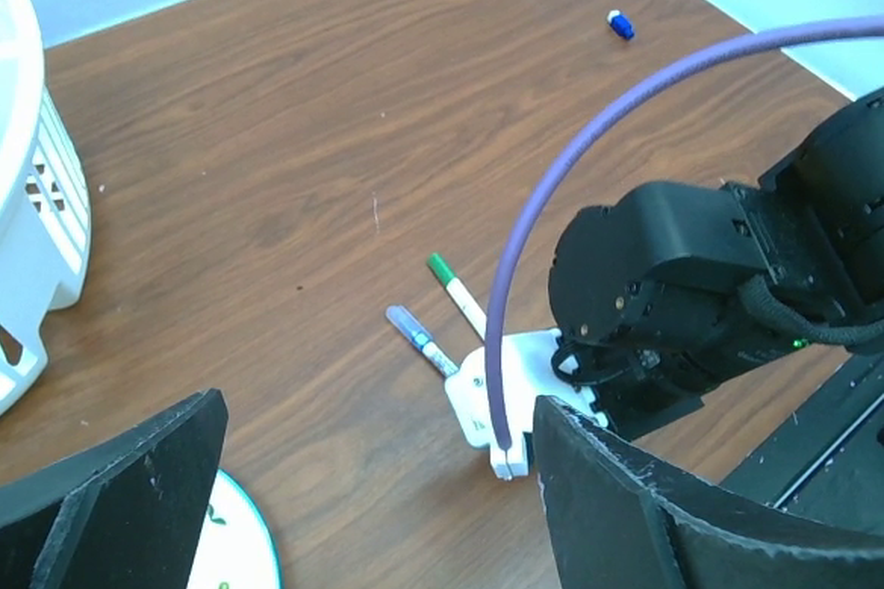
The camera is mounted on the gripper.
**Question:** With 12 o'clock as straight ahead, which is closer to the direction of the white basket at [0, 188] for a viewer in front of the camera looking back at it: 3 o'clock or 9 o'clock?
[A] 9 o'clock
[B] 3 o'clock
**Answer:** [B]

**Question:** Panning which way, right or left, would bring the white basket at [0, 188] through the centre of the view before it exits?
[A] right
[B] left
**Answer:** [B]

